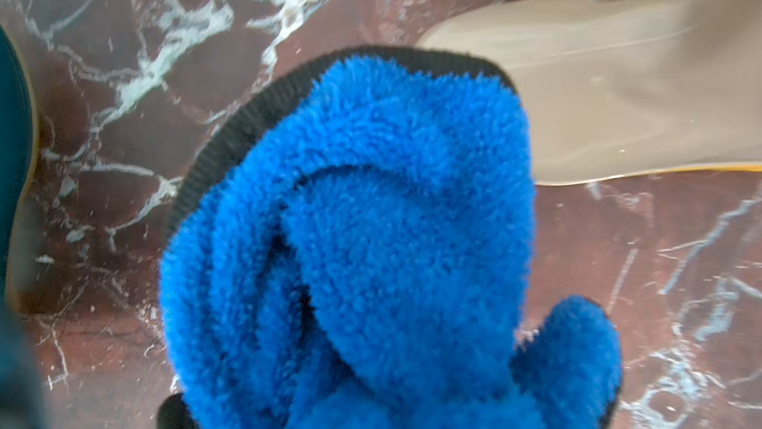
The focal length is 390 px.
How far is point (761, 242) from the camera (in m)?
0.22
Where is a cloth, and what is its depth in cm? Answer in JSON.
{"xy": [377, 276], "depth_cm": 6.5}
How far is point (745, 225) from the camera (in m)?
0.22
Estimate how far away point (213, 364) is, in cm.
6.8
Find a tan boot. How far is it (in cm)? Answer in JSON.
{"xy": [718, 85], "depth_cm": 14.2}
